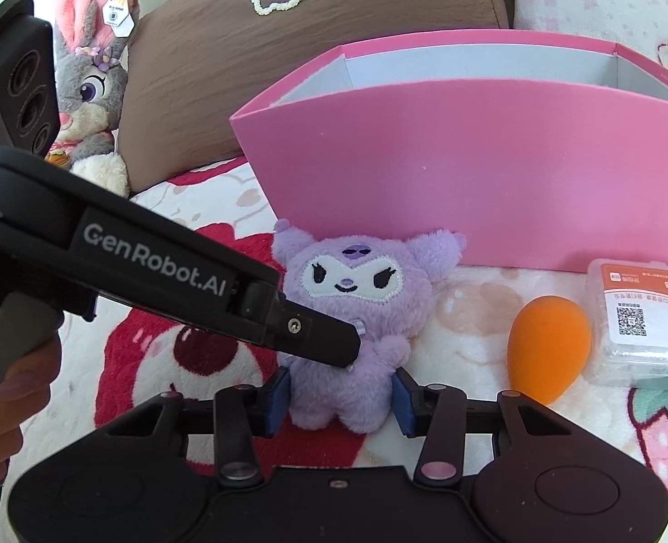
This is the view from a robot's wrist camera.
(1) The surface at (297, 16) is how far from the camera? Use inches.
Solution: 11.4 inches
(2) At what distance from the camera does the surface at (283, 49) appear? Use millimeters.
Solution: 314 millimeters
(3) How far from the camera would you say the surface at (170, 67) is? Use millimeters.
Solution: 388 millimeters
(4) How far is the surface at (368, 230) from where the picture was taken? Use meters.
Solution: 0.198 meters
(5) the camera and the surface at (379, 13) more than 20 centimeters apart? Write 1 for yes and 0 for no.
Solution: 1
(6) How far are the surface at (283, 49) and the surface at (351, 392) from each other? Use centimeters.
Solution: 35.4 centimeters
